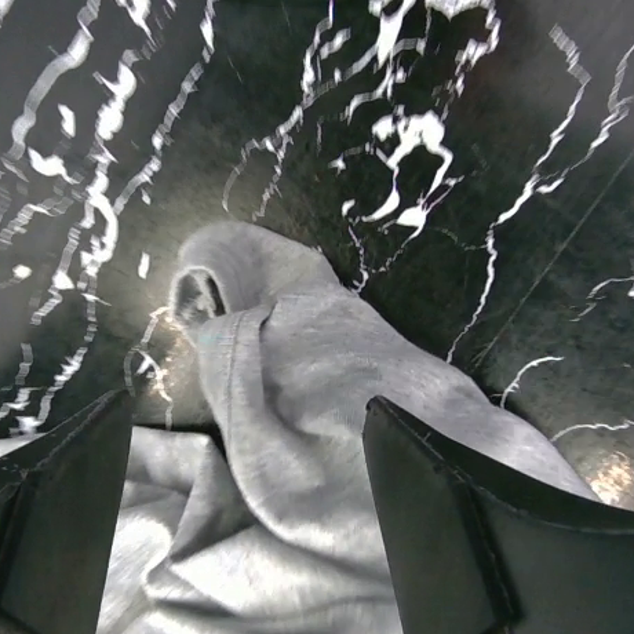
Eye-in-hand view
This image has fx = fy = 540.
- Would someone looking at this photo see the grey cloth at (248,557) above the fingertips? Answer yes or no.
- no
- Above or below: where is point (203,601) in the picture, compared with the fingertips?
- below
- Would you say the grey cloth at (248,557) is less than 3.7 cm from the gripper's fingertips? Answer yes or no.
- no
